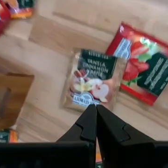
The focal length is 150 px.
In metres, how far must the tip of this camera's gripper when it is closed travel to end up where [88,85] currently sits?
0.071

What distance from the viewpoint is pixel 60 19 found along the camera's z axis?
19.6 centimetres

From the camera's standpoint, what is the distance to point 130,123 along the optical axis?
0.560 feet

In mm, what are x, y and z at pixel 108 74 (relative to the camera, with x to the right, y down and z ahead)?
(28, -10, 172)

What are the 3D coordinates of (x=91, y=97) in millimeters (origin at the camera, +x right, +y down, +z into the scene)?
(8, 15, 177)

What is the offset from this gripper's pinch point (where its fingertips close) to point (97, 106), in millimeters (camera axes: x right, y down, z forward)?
(-1, -4, -10)

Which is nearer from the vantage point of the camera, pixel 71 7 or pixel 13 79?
pixel 13 79

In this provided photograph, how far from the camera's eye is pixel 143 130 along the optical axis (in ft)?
0.548

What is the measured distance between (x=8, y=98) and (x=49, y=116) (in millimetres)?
55

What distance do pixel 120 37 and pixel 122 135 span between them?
13.4cm

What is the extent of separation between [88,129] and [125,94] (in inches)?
4.51

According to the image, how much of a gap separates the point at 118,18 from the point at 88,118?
0.458 feet

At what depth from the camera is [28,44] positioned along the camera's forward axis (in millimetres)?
209

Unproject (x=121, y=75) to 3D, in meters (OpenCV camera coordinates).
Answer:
(0.042, -0.010, 0.170)

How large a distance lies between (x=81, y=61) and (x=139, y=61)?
0.064m

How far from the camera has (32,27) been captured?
20.7cm

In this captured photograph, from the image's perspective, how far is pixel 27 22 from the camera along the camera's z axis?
209 millimetres

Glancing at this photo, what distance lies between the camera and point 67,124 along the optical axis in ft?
0.628

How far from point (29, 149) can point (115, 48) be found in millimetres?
155

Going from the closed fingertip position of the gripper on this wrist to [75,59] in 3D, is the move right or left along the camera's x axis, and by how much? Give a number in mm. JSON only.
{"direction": "left", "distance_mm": 21}

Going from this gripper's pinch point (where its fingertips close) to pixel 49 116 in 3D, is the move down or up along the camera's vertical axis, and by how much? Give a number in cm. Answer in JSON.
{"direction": "down", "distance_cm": 2.4}

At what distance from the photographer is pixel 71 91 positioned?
0.186 m

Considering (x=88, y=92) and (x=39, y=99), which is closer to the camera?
(x=88, y=92)

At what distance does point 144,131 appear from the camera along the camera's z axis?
0.546ft

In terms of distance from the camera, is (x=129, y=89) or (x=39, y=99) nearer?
(x=129, y=89)
